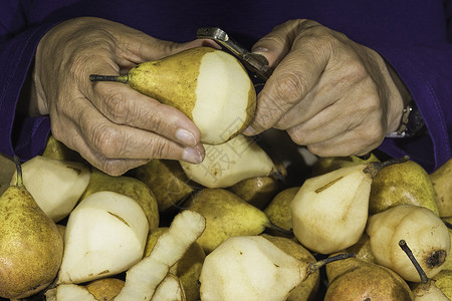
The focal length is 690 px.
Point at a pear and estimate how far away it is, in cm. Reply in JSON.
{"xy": [198, 89], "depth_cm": 46.0}
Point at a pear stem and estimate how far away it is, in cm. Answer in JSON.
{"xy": [326, 261], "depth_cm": 48.7}
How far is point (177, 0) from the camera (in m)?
0.69
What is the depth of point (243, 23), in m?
0.70
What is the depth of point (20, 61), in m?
0.60
